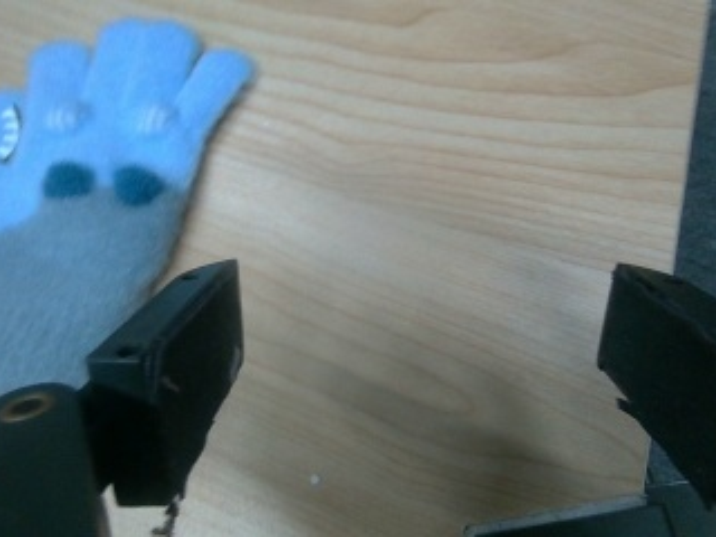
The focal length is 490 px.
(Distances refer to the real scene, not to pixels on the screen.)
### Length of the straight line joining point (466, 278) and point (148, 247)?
Roughly 9 cm.

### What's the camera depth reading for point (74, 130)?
I'd estimate 15 cm.

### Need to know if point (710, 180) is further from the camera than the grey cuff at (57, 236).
yes

